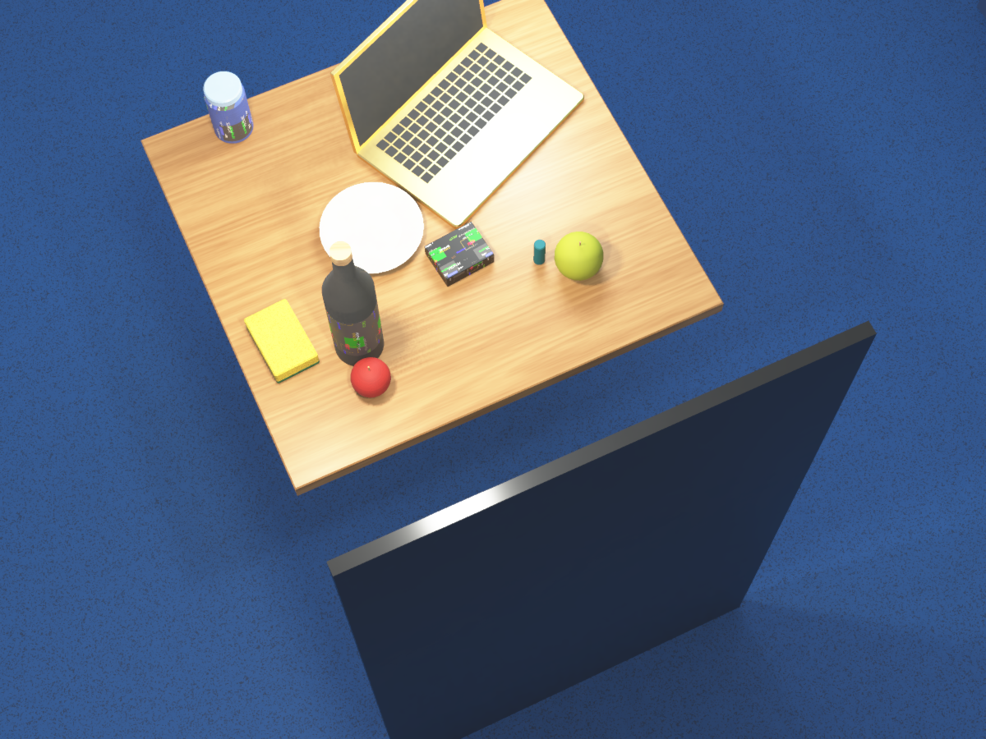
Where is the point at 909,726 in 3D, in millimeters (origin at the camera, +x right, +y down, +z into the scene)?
(804, 688, 3026)

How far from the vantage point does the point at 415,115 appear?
256.1 centimetres

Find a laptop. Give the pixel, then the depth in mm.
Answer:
(447,105), 2570 mm

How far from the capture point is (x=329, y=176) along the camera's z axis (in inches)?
99.61

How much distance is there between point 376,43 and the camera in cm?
240.3

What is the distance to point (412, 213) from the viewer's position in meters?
2.485

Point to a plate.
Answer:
[373, 225]

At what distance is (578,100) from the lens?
2.572 meters

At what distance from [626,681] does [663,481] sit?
3.475 ft

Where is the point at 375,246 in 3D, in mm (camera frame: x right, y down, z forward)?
(-184, -194, 2473)

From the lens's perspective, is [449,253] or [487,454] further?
[487,454]

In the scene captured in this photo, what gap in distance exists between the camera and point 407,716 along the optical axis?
2650 millimetres

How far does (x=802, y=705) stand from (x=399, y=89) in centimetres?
143.2

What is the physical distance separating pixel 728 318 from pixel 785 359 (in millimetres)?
1446

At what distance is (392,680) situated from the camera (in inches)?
94.17

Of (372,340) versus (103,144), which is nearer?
(372,340)

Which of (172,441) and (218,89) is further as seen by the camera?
(172,441)

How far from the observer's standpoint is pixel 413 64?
8.262ft

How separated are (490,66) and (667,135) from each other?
105.6 centimetres
